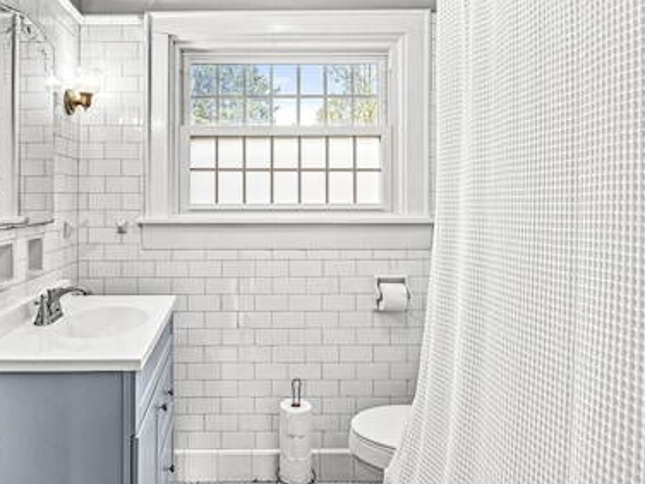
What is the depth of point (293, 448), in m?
2.564
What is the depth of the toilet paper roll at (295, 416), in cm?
256.6
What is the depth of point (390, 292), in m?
2.781
